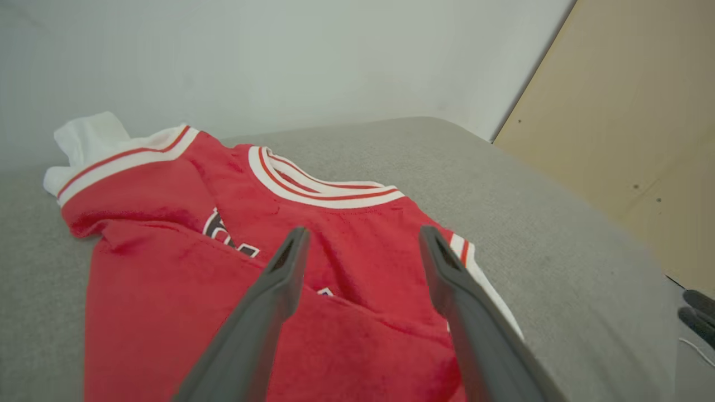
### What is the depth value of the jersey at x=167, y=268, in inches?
~5.6in

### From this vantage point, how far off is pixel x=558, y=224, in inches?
~12.9in

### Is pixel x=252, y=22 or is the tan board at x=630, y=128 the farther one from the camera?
The tan board at x=630, y=128

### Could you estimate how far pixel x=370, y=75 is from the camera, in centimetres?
~61.2cm

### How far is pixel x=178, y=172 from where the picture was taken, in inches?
~7.8in

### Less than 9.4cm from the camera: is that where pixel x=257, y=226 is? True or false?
False

